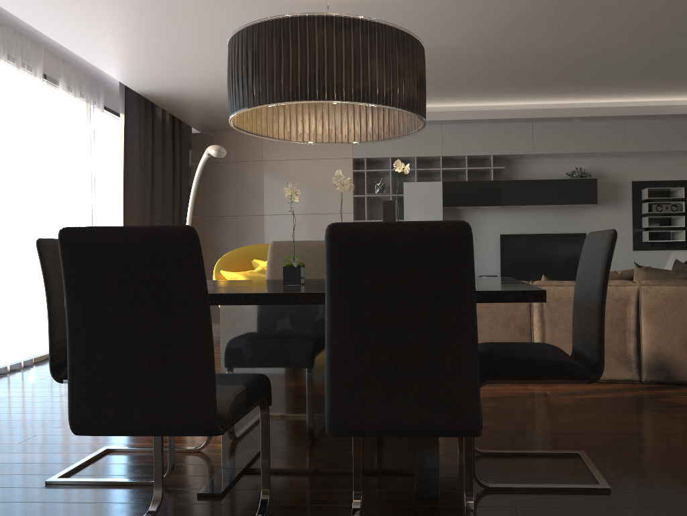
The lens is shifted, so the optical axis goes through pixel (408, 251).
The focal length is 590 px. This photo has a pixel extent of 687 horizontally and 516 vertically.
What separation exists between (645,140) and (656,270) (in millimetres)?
3744

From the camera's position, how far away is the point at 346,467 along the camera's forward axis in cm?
239

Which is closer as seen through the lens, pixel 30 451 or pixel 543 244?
pixel 30 451

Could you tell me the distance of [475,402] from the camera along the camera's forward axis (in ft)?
4.98

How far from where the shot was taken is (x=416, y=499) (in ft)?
6.96

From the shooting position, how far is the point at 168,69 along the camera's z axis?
5.11m

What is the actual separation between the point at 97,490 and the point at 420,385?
152 centimetres

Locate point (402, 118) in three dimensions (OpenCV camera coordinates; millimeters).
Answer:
(-21, -531, 2351)

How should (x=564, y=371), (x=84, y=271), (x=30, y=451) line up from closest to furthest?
(x=84, y=271), (x=564, y=371), (x=30, y=451)

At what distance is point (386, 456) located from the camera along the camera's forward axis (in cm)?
238

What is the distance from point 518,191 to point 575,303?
5.02m

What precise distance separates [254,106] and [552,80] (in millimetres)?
4804

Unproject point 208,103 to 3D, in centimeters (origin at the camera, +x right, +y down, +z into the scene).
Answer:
(-212, -158, 628)

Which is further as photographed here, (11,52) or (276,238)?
(276,238)

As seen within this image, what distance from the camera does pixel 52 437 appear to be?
291 centimetres

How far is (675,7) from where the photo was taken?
12.9ft

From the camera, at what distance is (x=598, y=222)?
770cm

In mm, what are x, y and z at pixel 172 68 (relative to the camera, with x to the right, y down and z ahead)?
(-2039, -1580, 5095)

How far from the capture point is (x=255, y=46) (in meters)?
2.10

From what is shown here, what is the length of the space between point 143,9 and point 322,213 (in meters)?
3.86

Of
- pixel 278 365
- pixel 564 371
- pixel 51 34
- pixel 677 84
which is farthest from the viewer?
pixel 677 84

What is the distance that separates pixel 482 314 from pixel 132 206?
155 inches

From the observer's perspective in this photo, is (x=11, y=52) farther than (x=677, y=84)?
No
